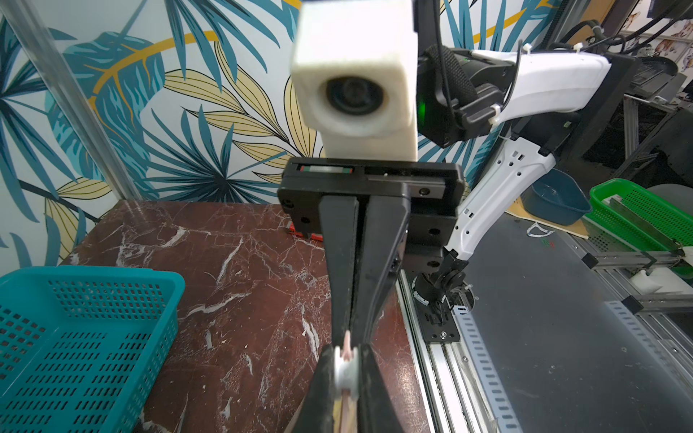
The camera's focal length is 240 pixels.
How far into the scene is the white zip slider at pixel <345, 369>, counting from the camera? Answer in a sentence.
From the lens, the white zip slider at pixel <345, 369> is about 3.6 inches away.
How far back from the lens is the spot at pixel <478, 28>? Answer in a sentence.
The camera sees the spot at pixel <478, 28> at a depth of 20.0 inches.
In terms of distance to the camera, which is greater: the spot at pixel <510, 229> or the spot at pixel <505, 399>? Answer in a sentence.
Checking the spot at pixel <510, 229> against the spot at pixel <505, 399>, the farther from the camera turns out to be the spot at pixel <510, 229>.
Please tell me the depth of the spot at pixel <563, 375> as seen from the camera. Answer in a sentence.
Measured from the camera, the spot at pixel <563, 375> is 17.4 inches away.
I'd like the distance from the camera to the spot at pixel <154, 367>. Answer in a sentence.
The distance from the camera to the spot at pixel <154, 367> is 14.1 inches.
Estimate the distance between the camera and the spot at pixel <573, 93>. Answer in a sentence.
As far as I can tell, the spot at pixel <573, 93> is 11.3 inches from the camera.
